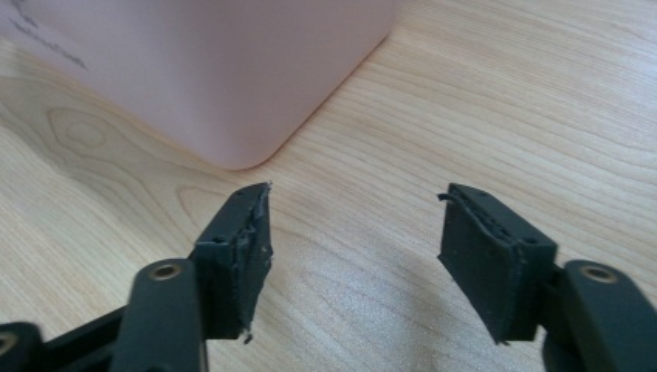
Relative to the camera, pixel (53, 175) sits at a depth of 15.6 centimetres.
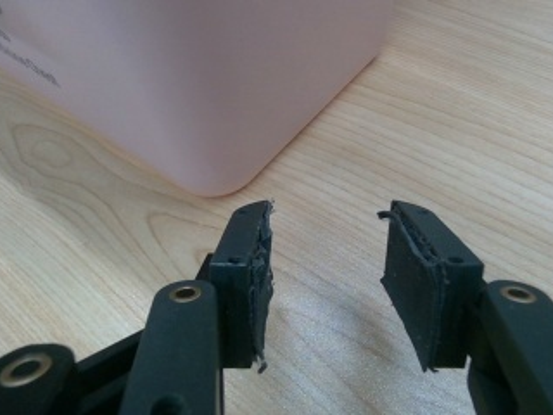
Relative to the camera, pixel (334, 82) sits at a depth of 17.5 centimetres.
